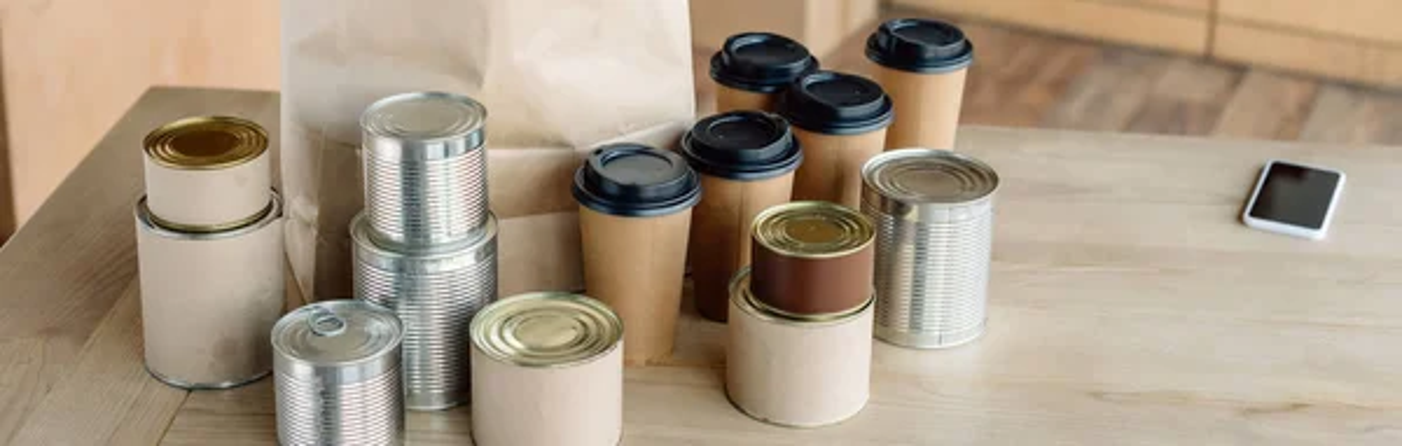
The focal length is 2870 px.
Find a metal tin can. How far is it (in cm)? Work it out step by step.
Location: (931, 246)
Edge pixels: (926, 150), (933, 346)
Span in the image = √((933 − 926)² + (346 − 150)²) = 196 px
True span ≈ 13.8 cm
Depth = focal length × true span ÷ span in the image = 2870 × 13.8 ÷ 196 = 202.1 cm
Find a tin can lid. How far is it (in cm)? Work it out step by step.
Location: (547, 330)
Edge pixels: (473, 330), (622, 328)
Span in the image = √((622 − 473)² + (330 − 328)²) = 149 px
True span ≈ 9.8 cm
Depth = focal length × true span ÷ span in the image = 2870 × 9.8 ÷ 149 = 188.8 cm
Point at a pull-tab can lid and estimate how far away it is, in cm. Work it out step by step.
Location: (337, 335)
Edge pixels: (274, 339), (403, 330)
Span in the image = √((403 − 274)² + (339 − 330)²) = 129 px
True span ≈ 8.4 cm
Depth = focal length × true span ÷ span in the image = 2870 × 8.4 ÷ 129 = 186.9 cm
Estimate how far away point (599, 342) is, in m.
1.867
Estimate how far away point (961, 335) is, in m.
2.047
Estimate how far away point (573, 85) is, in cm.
199.9
